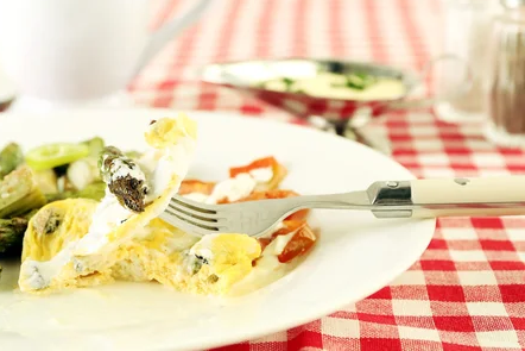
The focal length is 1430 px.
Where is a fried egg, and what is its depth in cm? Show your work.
Location: (140, 232)
Edges: (26, 232), (283, 239)
Apparent size = √((283 − 26)² + (239 − 232)²) = 257 px
True size ≈ 9.6 cm
Distance = focal length × true size ÷ apparent size = 1430 × 9.6 ÷ 257 = 53.4 cm
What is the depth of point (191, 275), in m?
0.526
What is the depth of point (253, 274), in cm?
53.5
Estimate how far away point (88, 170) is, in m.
0.615
